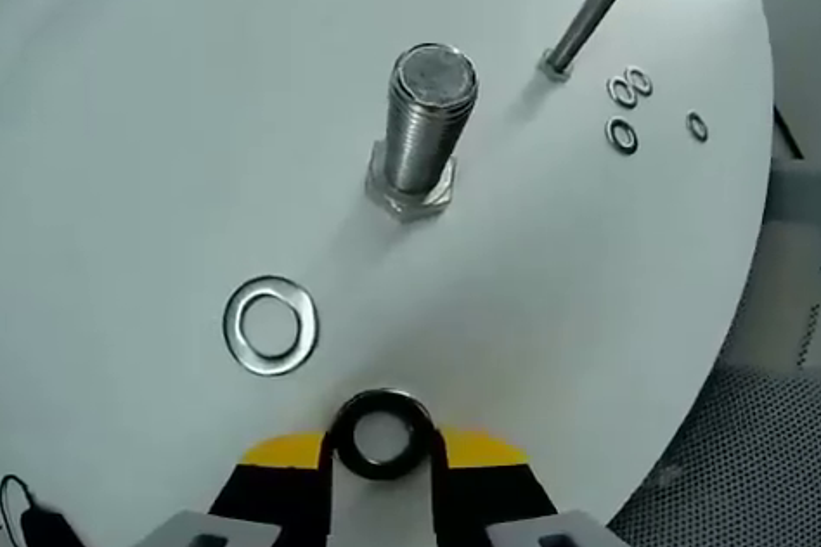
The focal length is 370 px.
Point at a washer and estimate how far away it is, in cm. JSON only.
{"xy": [281, 289], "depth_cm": 12.9}
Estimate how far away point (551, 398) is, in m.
0.126
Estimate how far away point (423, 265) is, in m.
0.131
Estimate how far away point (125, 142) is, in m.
0.135
